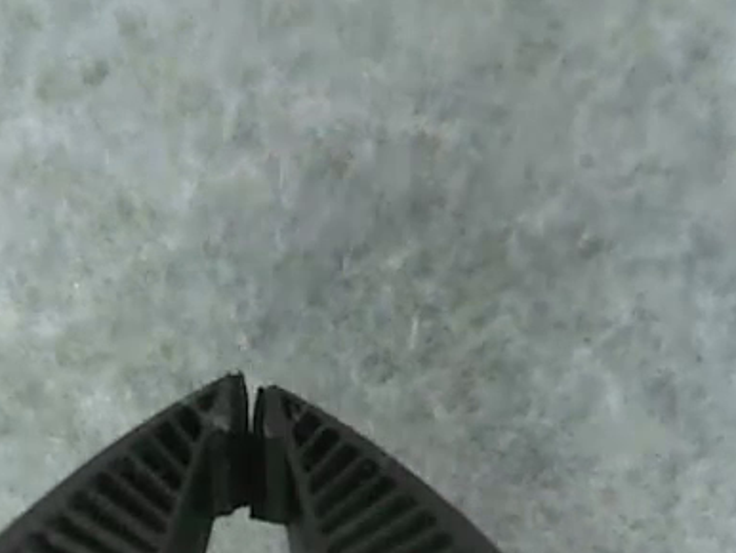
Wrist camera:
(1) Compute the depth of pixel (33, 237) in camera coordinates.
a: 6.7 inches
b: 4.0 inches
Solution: a
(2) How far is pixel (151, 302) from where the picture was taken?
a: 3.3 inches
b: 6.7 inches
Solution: b
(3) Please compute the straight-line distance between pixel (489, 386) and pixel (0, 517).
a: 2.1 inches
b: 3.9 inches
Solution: b
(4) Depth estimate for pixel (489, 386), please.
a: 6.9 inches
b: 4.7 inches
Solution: a
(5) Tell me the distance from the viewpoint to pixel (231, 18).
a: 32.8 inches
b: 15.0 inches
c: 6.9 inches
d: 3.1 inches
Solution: c
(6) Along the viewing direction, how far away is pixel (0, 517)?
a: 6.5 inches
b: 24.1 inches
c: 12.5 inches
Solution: a
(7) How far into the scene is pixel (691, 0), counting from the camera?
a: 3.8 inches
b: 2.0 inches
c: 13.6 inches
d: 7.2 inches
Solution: d
